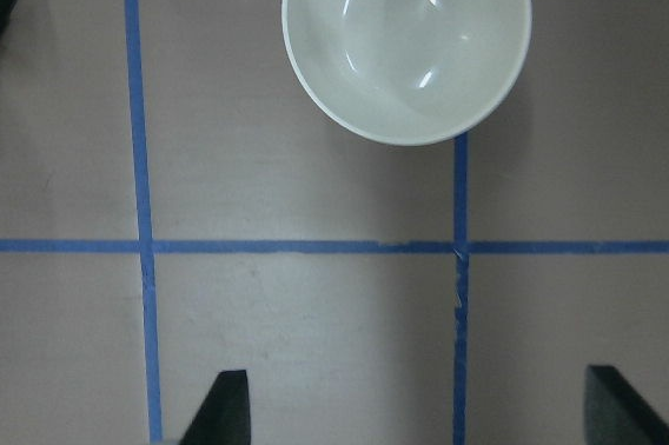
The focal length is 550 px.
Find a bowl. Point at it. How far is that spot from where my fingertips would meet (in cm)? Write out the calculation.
Where the fingertips would meet: pixel (412, 379), depth ≈ 16.0 cm
Bowl: pixel (408, 13), depth ≈ 39.7 cm
Forward = object depth - fingertip depth = 39.7 - 16.0 = 23.7 cm
Right of the fingertips ≈ 1.5 cm
Down from the fingertips ≈ -18.1 cm
Straight-line distance = √(forward² + right² + down²) = √(23.7² + 1.5² + (-18.1)²) = 29.9 cm
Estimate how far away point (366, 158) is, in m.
0.41
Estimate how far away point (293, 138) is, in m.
0.41
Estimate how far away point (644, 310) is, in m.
0.43
